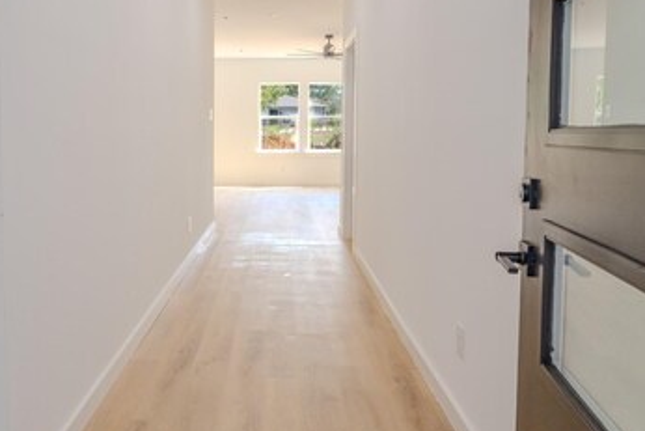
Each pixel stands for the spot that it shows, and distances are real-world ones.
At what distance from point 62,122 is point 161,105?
1.87 meters

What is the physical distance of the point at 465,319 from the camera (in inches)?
90.6

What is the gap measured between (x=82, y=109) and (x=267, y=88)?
390 inches

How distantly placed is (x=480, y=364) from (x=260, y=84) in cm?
1035

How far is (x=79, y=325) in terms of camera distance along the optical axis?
2.22m

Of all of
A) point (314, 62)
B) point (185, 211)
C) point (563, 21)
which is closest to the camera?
point (563, 21)

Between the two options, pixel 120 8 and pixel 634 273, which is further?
pixel 120 8

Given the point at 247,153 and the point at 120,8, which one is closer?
the point at 120,8

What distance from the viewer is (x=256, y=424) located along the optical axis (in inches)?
94.4

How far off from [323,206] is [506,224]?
750 centimetres

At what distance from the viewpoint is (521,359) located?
1266 mm

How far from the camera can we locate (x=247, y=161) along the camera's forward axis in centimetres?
1198

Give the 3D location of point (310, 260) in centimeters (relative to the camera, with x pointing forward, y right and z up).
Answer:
(547, -14, -41)

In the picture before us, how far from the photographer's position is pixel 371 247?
4.62 m

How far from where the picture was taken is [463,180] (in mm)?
2271

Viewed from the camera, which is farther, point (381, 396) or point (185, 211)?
point (185, 211)

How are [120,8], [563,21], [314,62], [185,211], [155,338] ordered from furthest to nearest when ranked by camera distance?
[314,62] → [185,211] → [155,338] → [120,8] → [563,21]

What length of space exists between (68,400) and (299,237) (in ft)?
14.9

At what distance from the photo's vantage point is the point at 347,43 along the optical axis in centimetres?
587

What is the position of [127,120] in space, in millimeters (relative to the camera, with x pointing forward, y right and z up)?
(2896, -1035, 504)

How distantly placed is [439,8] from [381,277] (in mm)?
2092

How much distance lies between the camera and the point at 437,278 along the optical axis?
2690mm

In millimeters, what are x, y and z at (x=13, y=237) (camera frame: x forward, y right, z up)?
(1601, -916, -68)
